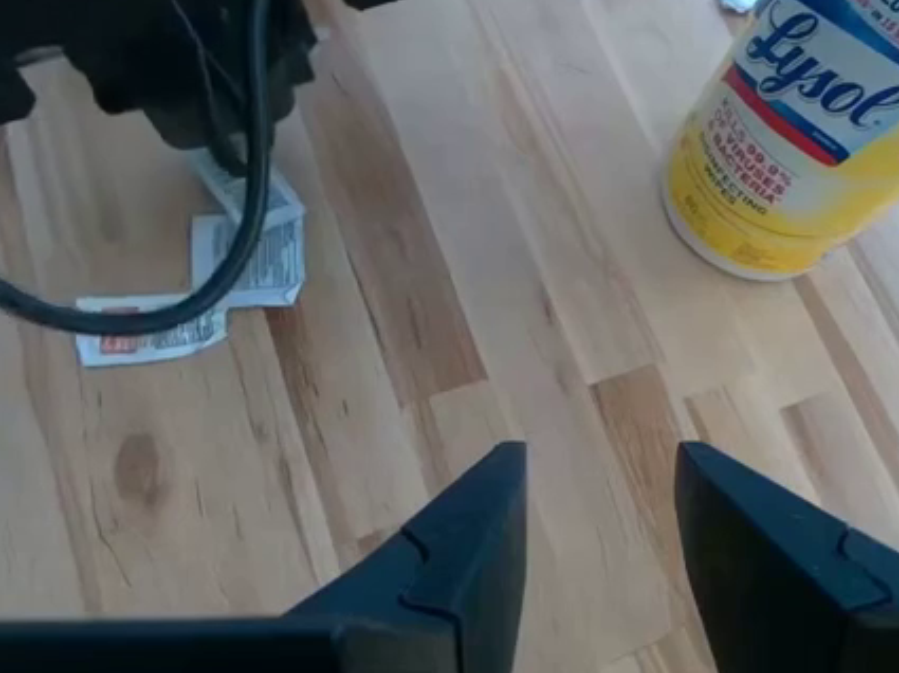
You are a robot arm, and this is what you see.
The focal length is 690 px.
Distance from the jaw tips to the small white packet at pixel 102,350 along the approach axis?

179 millimetres.

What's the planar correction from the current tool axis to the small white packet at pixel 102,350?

Go 203 millimetres left and 48 millimetres down.

